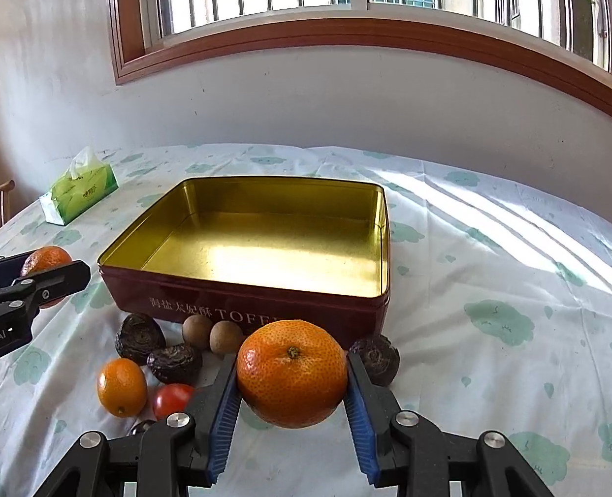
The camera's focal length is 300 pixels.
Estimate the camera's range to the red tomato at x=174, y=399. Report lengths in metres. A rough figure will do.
Around 0.14 metres.

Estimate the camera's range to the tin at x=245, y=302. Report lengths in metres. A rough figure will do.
Around 0.19 metres.

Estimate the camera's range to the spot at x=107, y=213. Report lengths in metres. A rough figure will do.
Around 0.41 metres.

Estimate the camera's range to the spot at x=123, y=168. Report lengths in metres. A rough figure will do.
Around 0.60 metres.

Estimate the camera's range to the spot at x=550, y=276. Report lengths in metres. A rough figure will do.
Around 0.26 metres.

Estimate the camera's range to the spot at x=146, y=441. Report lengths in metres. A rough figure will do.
Around 0.06 metres.

